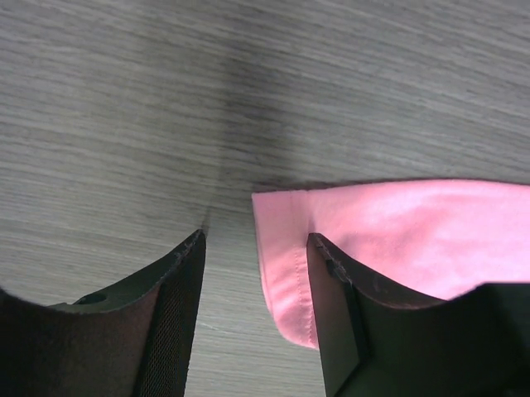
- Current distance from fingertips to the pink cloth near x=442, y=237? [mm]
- 91 mm
